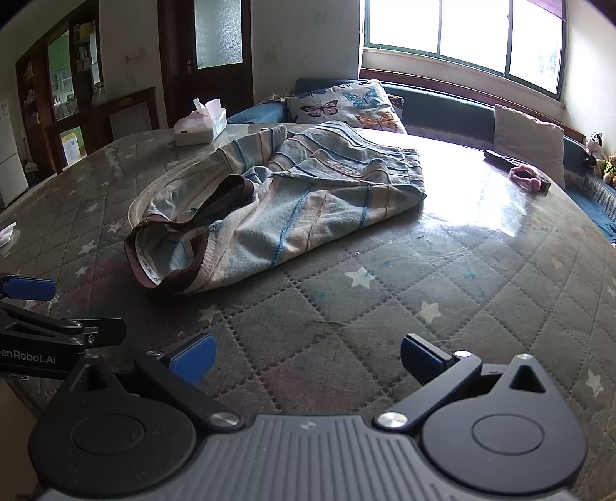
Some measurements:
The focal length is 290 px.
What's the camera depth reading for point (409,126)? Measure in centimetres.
Roughly 161.9 cm.

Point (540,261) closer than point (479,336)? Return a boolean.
False

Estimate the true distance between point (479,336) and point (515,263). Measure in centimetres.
Roughly 12.2 cm.

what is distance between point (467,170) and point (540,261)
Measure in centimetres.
Roughly 25.2 cm.

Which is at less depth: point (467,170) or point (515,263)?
Point (515,263).

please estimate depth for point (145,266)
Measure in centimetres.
Roughly 21.1 cm.

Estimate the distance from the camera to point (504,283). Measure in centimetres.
Roughly 21.5 cm.

